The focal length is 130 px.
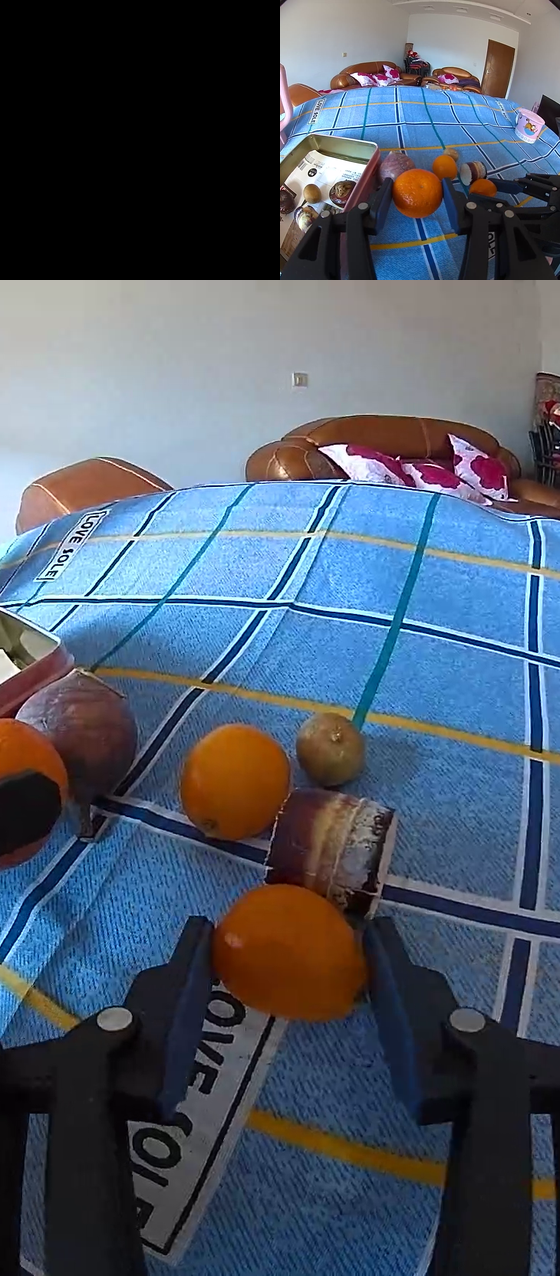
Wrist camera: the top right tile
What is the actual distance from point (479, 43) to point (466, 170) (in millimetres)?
4395

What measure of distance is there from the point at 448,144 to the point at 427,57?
4314mm

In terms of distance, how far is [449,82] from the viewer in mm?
2991

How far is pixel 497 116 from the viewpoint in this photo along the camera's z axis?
15.25 inches

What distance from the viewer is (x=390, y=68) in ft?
8.90

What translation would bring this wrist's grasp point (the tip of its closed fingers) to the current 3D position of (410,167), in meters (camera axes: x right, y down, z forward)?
(-0.008, -0.010, 0.020)

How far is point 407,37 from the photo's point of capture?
11.327 feet

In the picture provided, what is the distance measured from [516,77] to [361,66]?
413.3 cm

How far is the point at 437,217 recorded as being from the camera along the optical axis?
0.14 m

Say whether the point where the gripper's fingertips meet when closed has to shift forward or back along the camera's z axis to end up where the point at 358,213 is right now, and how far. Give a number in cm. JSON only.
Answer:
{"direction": "back", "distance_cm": 6.4}

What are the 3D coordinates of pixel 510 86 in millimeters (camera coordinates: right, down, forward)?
(2873, -1754, 3198)

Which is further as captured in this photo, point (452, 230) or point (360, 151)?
point (360, 151)

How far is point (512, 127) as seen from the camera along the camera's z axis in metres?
0.38

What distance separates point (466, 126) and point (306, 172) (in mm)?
362

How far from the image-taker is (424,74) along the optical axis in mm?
3581

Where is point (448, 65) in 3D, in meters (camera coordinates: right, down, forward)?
(0.884, -2.339, 3.569)

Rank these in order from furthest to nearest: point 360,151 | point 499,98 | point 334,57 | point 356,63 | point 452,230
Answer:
point 356,63 > point 334,57 > point 499,98 > point 360,151 > point 452,230

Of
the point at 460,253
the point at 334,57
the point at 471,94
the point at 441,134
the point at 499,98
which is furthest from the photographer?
the point at 334,57

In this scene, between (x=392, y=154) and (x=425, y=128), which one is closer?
(x=392, y=154)

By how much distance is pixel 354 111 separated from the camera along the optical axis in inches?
11.71

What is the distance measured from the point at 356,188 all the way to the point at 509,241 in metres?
0.13

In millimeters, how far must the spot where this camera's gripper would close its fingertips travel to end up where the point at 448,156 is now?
76

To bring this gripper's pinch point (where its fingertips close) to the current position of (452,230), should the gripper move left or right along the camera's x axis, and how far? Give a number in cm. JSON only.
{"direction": "right", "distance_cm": 4.0}

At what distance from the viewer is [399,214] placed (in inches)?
5.26

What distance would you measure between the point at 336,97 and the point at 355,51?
2708 millimetres

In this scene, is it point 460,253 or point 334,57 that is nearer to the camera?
point 460,253

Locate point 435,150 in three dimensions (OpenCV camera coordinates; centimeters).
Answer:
(2.8, 1.9, 23.9)
